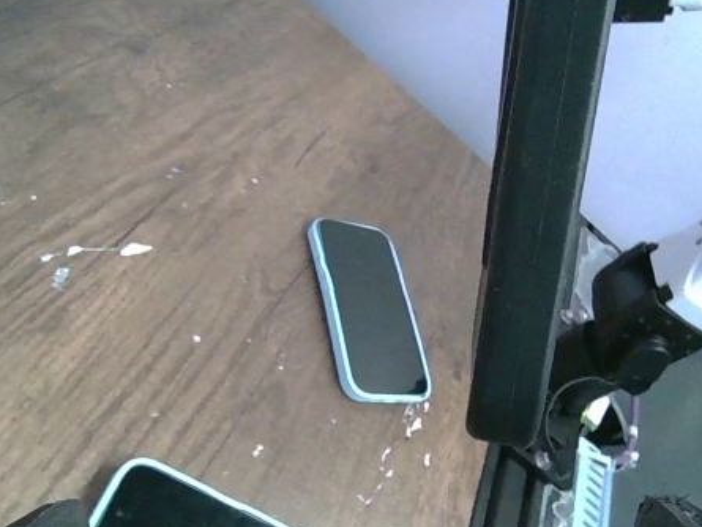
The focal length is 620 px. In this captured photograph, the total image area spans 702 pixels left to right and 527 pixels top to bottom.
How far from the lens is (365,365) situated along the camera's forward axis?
0.43 meters

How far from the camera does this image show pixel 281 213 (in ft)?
1.59

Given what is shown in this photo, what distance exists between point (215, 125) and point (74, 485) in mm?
299

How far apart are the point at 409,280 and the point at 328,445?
0.599 feet

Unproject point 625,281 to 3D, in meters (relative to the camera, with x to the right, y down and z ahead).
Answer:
(0.209, 0.014, 0.466)

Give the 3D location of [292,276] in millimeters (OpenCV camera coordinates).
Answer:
(-43, 10, 454)

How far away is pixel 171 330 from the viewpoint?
0.37m

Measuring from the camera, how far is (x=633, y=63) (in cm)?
67.0

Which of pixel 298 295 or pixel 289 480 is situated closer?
pixel 289 480

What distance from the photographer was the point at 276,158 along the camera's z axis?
1.700 feet

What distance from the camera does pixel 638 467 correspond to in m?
0.56

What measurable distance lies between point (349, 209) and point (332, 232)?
0.189 feet

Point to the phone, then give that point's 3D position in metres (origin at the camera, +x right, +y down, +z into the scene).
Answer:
[373,313], at (0.016, 0.038, 0.461)

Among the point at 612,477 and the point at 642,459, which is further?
the point at 642,459

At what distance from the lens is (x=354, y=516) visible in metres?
0.37

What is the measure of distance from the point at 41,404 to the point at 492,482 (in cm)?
31.5

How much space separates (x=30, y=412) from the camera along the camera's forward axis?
303mm

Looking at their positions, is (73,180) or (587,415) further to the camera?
(587,415)
